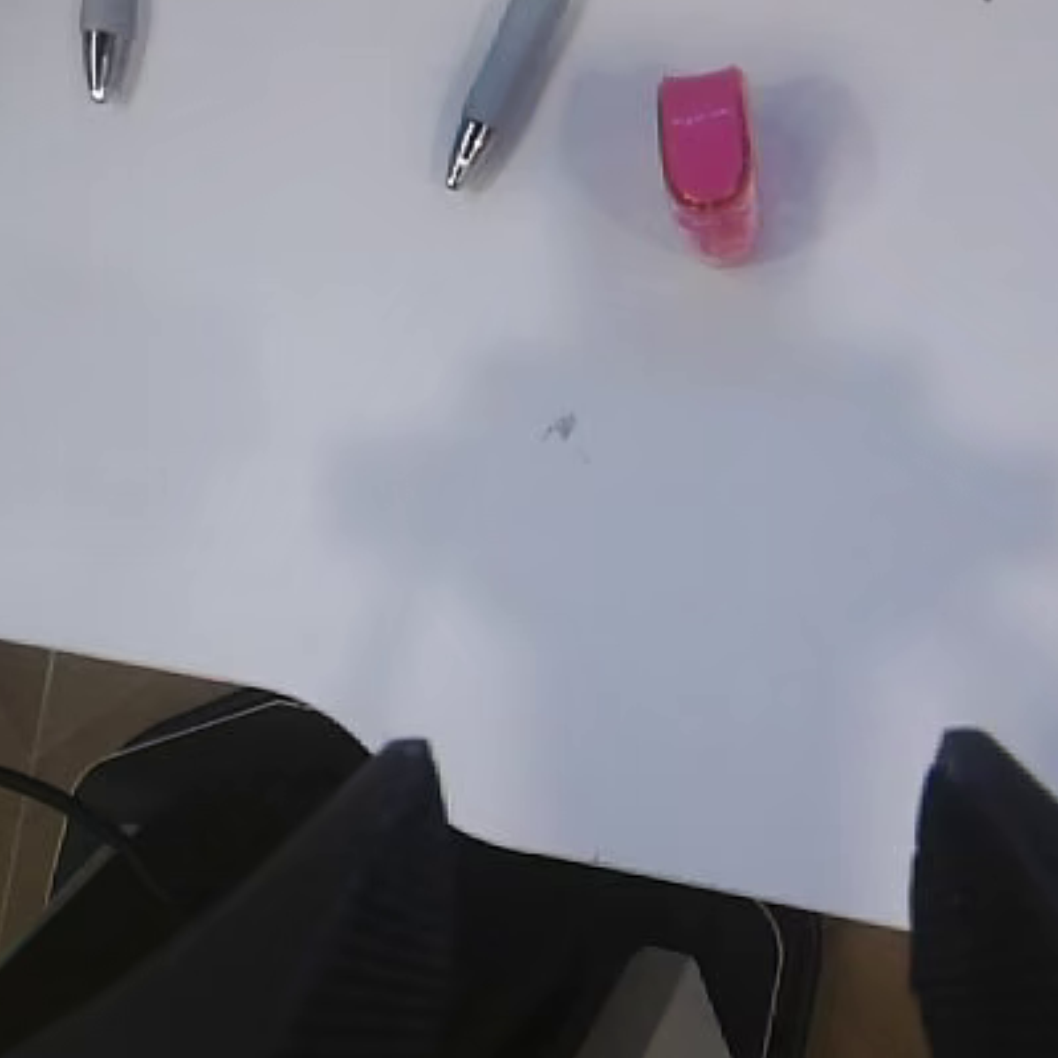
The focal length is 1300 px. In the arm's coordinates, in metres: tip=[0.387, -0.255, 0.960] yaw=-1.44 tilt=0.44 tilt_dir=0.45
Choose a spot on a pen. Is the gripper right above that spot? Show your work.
Pen: pixel (534, 11)
Going straight down, the gripper lands at: (770, 601)
Error right in the image ≈ -0.056 m
Error up in the image ≈ 0.137 m
Image right, in the arm's axes = (cos(yaw), sin(yaw)) = (cos(-1.44), sin(-1.44)) = (0.130, -0.991)
Image up, in the arm's axes = (-sin(yaw), cos(yaw)) = (0.991, 0.130)
Move = error right × image right + error up × image up = -0.056 × (0.130, -0.991) + 0.137 × (0.991, 0.130) = (0.128, 0.073) m
Target = tip + move = (0.387, -0.255) + (0.128, 0.073) = (0.515, -0.182) m
Distance to move = √(0.128² + 0.073²) = 0.147 m
Lined up (within 0.02 m)? 0.147 ≥ 0.02, so no
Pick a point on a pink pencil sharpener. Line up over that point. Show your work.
Pink pencil sharpener: pixel (706, 110)
Going straight down, the gripper lands at: (770, 601)
Error right in the image ≈ -0.012 m
Error up in the image ≈ 0.106 m
Image right, in the arm's axes = (cos(yaw), sin(yaw)) = (cos(-1.44), sin(-1.44)) = (0.130, -0.991)
Image up, in the arm's axes = (-sin(yaw), cos(yaw)) = (0.991, 0.130)
Move = error right × image right + error up × image up = -0.012 × (0.130, -0.991) + 0.106 × (0.991, 0.130) = (0.103, 0.026) m
Target = tip + move = (0.387, -0.255) + (0.103, 0.026) = (0.490, -0.229) m
Distance to move = √(0.103² + 0.026²) = 0.106 m
Lined up before the move (within 0.02 m)? 0.106 ≥ 0.02, so no
